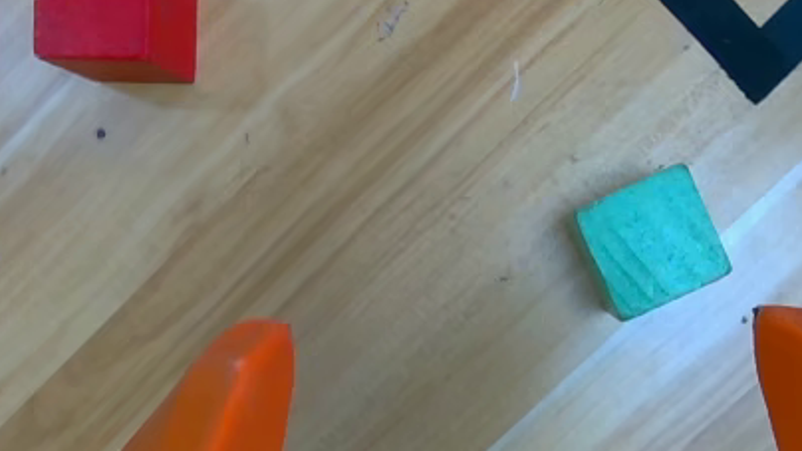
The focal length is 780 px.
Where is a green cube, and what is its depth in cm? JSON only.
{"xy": [652, 241], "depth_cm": 25.6}
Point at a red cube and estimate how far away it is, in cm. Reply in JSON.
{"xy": [114, 4], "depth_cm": 26.0}
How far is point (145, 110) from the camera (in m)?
0.303
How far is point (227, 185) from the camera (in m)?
0.303
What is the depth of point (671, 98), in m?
0.293
